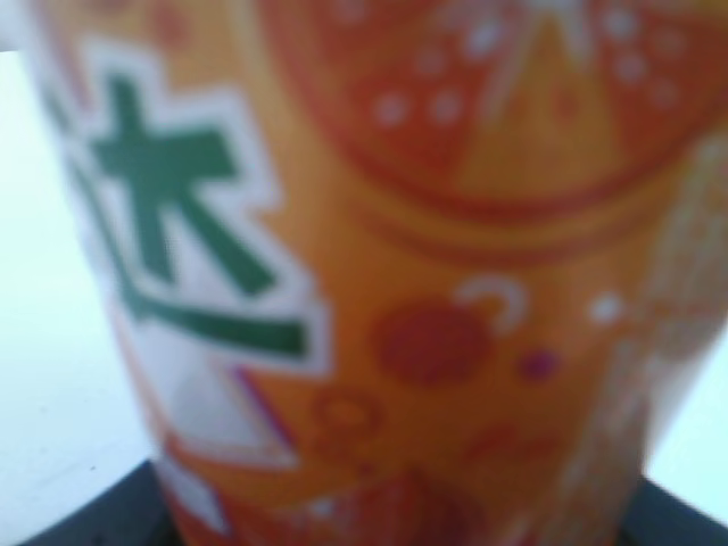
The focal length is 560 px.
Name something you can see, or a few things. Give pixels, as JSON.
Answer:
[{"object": "label", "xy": [388, 283]}]

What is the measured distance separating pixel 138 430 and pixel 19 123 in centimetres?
32.9

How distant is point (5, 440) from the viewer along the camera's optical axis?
7.17 inches

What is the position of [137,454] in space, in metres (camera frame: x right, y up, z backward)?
(-0.072, -0.063, -0.179)

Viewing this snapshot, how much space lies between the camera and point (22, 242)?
0.281 meters

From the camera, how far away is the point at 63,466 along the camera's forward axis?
0.175 m

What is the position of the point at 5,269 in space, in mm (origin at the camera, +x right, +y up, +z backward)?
(-167, -7, -263)

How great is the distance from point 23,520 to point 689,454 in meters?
0.203

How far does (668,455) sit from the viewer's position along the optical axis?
7.13 inches

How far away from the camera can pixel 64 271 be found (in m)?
0.261

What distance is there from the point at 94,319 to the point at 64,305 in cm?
1.8

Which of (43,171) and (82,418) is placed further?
(43,171)

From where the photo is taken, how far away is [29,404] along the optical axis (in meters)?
0.195

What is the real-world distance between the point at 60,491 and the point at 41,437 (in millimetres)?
24

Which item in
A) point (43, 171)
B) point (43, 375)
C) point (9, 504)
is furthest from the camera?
point (43, 171)

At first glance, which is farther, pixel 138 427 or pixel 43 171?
pixel 43 171

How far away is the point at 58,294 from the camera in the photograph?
0.813 feet

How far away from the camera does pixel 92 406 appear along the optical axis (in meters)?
0.195
